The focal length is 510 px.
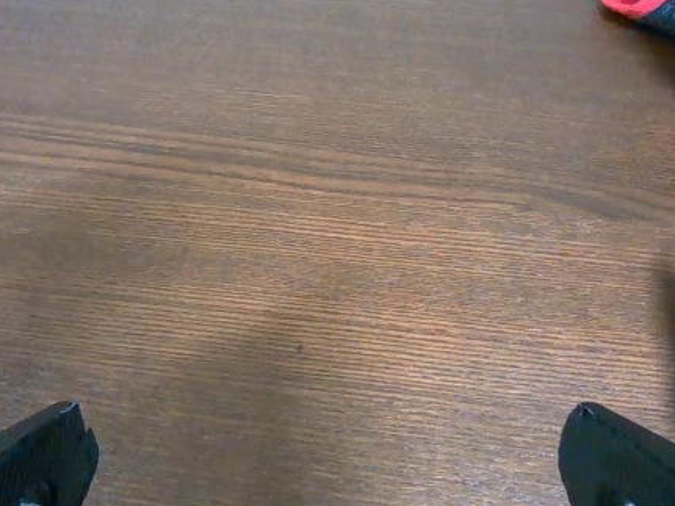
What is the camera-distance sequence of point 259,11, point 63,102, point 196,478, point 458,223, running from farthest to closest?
1. point 259,11
2. point 63,102
3. point 458,223
4. point 196,478

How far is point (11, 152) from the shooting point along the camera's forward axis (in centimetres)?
26.2

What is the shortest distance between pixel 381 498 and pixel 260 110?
20.8cm

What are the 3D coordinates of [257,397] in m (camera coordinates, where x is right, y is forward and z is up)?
(-0.031, 0.199, -0.056)

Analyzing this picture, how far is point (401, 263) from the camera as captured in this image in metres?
0.236

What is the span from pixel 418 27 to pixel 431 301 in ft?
0.682

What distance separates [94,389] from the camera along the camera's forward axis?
197 millimetres

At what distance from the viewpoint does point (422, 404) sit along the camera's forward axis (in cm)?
20.1

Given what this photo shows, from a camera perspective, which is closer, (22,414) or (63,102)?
(22,414)

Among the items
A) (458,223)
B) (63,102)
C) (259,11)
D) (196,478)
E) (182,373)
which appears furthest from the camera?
(259,11)

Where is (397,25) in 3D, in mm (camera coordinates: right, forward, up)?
(40, 340, 153)

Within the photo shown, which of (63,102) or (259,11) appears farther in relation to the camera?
(259,11)

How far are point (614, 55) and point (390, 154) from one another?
18.0cm

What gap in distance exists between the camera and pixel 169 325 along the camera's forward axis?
213 mm

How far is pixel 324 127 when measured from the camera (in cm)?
28.3

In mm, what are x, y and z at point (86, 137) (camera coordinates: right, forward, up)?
(-137, 271, 63)

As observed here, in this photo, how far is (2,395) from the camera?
0.635 feet

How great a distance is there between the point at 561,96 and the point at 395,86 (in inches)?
3.95

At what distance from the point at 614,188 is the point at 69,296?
0.272m

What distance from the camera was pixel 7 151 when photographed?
26.3 cm

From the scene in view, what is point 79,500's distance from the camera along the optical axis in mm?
94

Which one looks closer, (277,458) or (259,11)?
(277,458)
